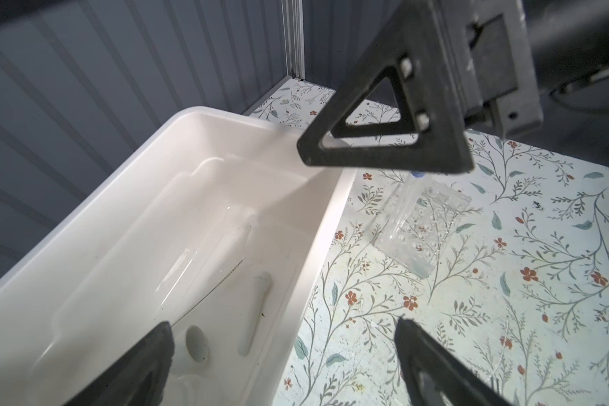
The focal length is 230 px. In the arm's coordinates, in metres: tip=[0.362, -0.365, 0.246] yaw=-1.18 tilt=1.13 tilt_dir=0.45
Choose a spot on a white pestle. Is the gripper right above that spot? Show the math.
White pestle: at (262, 281)
Spot straight below the gripper: (294, 353)
Gap right in the image ≈ -0.058 m
Gap up in the image ≈ 0.104 m
Image right, in the arm's axes = (cos(yaw), sin(yaw)) = (cos(-1.18), sin(-1.18)) = (0.381, -0.925)
Image up, in the arm's axes = (-sin(yaw), cos(yaw)) = (0.925, 0.381)
Move = gap right × image right + gap up × image up = -0.058 × (0.381, -0.925) + 0.104 × (0.925, 0.381) = (0.074, 0.093) m
New position = tip + move = (0.362, -0.365) + (0.074, 0.093) = (0.436, -0.272) m
Length of the move = √(0.074² + 0.093²) = 0.119 m
Lined up (within 0.02 m)? 0.119 ≥ 0.02, so no
